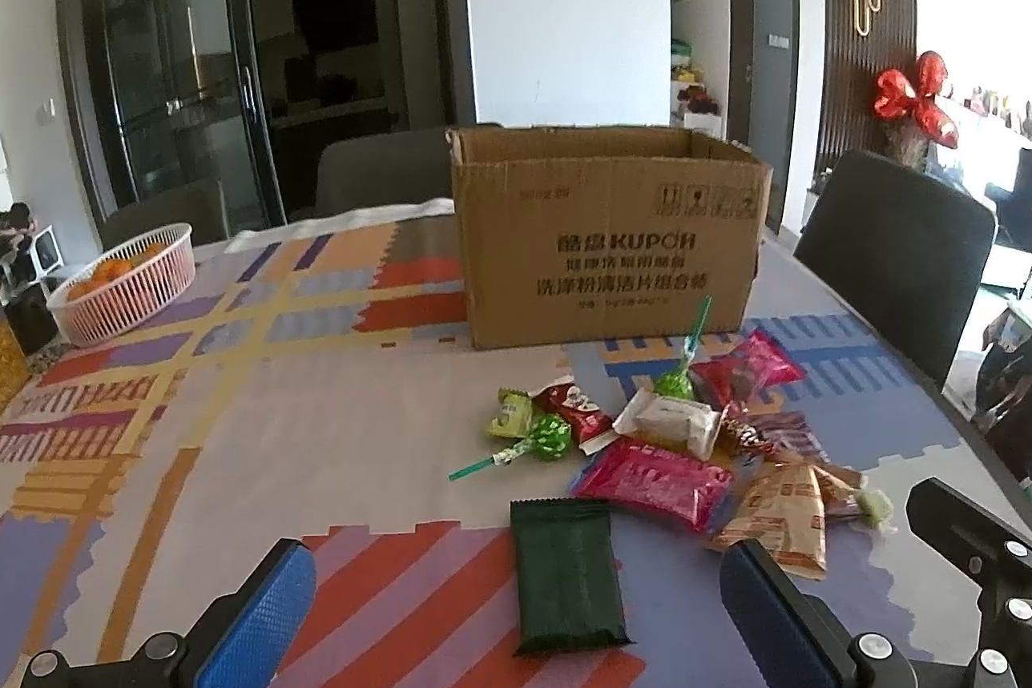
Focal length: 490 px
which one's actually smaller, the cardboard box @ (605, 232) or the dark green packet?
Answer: the dark green packet
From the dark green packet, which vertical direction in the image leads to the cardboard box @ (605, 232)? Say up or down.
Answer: up
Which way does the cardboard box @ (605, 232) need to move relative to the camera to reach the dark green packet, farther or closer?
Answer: closer
